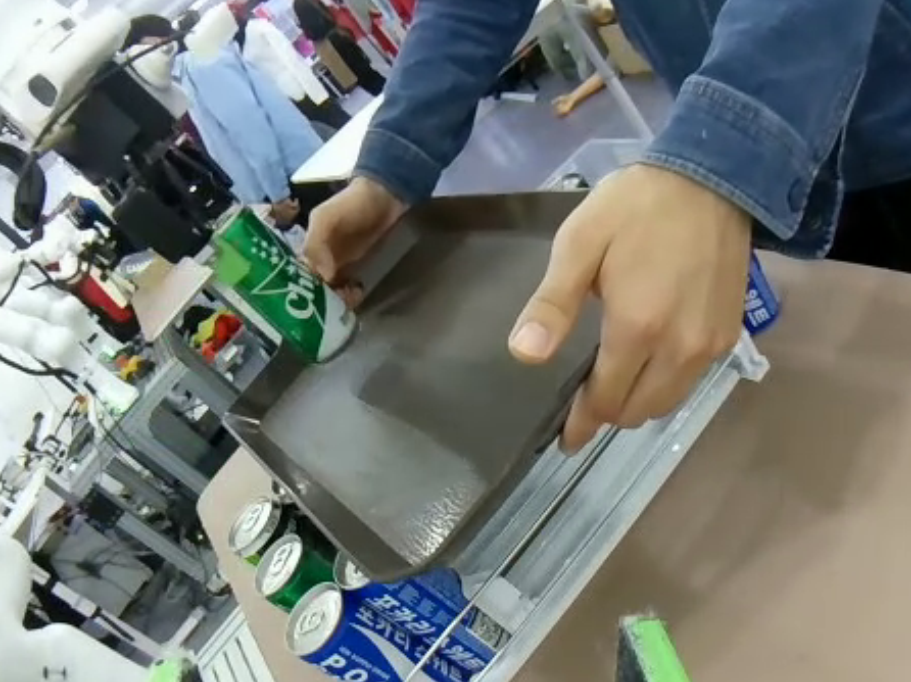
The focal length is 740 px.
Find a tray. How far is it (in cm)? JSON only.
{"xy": [397, 442], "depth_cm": 50.3}
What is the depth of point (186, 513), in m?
2.883
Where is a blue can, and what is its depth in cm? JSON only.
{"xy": [325, 636], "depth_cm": 43.7}
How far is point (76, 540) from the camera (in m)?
3.051
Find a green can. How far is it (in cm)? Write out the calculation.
Location: (293, 303)
Edge pixels: (257, 313), (304, 265)
Size in pixels = sqrt((304 - 257)**2 + (313 - 265)**2) = 67 px
Physical size ~ 4.9 cm
Distance = focal length * physical size / size in pixels = 740 * 4.9 / 67 = 54.1 cm
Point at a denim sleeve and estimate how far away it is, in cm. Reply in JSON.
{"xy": [470, 19], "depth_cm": 61.7}
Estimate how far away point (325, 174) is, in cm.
200.7
